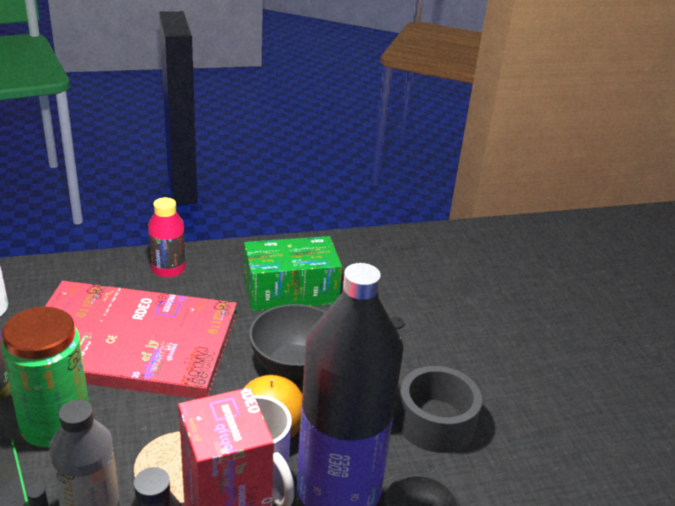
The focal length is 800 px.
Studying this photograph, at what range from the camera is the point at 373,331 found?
68.5cm

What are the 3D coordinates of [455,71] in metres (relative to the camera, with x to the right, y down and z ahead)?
(0.365, -0.564, 2.493)

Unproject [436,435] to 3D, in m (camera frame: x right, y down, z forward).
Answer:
(0.113, 0.208, 0.915)

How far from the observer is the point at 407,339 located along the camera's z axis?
3.585 feet

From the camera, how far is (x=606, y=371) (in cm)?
106.7

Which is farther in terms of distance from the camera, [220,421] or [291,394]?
[291,394]

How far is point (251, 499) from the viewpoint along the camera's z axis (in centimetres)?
69.9

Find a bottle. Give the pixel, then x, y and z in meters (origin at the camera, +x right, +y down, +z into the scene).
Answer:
[166,239], at (-0.241, -0.018, 1.132)

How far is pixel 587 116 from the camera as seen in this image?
1.914 m

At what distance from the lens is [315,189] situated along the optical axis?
9.017 ft

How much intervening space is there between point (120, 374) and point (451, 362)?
0.423 meters

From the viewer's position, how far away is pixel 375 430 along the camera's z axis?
0.733m

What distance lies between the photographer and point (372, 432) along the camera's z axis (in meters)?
0.732

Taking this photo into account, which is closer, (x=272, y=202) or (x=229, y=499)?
(x=229, y=499)

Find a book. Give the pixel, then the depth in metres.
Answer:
(147, 337), 1.027 metres

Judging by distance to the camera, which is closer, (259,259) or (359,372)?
(359,372)

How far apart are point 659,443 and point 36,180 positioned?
2.244 meters

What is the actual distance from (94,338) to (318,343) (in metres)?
0.432

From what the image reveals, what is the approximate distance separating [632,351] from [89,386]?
0.719 m
